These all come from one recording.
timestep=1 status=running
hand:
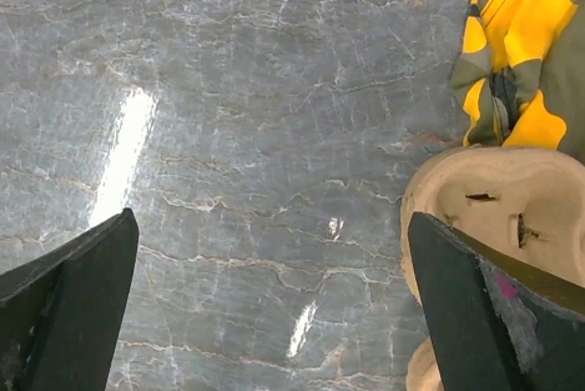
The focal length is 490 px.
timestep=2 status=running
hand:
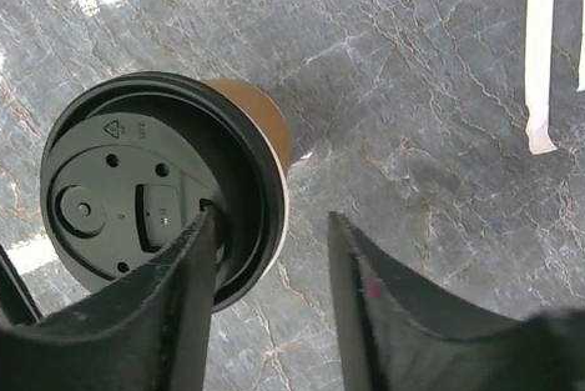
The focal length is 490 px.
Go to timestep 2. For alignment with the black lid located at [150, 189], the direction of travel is left.
